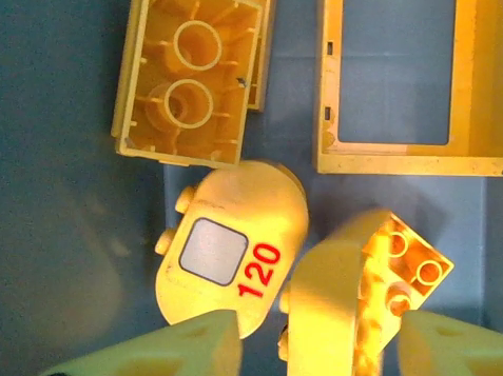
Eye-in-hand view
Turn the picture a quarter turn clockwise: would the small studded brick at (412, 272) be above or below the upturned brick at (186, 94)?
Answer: Below.
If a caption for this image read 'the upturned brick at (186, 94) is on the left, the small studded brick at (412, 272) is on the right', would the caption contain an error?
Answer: No.
